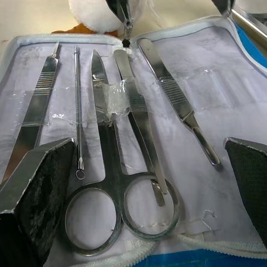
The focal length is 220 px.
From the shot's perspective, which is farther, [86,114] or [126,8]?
[126,8]

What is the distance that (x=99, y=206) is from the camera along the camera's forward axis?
0.286 ft

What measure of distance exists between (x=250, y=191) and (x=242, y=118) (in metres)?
0.048

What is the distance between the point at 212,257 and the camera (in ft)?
0.249

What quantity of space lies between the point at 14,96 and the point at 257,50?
0.549ft

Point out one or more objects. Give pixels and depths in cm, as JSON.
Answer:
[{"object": "instruments", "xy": [140, 114], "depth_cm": 11.3}]

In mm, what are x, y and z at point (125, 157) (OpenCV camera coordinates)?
(-4, 11, 100)

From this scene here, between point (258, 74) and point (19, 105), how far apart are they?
14.4 centimetres

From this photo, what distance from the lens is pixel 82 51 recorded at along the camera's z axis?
15.5cm

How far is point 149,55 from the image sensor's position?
0.150 metres

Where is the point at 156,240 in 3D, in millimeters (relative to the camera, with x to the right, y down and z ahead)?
(8, 39, 79)

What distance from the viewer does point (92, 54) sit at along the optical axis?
0.498 ft

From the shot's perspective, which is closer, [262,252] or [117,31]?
[262,252]

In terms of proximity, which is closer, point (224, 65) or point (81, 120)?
point (81, 120)

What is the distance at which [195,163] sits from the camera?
9.9 centimetres

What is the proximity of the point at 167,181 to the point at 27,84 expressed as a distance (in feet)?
0.324

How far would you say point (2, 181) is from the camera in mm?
89

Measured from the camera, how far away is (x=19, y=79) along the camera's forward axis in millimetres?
129
